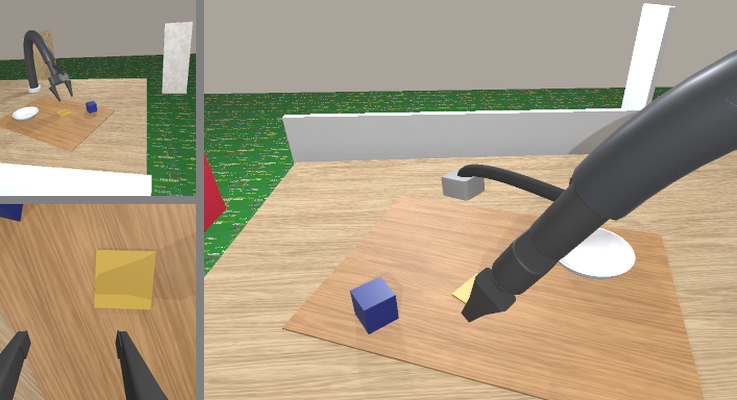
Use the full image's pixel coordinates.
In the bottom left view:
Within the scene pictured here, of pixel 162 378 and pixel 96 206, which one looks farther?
pixel 162 378

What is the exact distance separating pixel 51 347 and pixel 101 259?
109 mm

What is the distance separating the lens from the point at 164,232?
17.3 cm

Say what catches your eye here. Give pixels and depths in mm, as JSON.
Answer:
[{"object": "tile", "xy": [124, 279], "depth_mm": 175}]

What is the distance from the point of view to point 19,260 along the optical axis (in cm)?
17.3

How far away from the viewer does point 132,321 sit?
0.607 ft

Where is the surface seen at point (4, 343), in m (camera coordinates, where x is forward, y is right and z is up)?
(0.189, -0.107, -0.047)

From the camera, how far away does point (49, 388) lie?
0.638 ft

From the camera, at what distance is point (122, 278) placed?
175 millimetres

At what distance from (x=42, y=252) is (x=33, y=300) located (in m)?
0.051

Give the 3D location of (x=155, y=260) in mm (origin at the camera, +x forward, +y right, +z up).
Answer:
(176, 58, 41)

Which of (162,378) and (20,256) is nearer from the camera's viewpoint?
(20,256)

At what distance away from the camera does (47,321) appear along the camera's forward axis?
0.183m

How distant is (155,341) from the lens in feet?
0.619

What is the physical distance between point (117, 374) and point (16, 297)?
0.140 m

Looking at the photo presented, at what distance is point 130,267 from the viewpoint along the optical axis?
0.173 meters

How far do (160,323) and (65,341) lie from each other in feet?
0.343

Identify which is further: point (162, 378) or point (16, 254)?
point (162, 378)
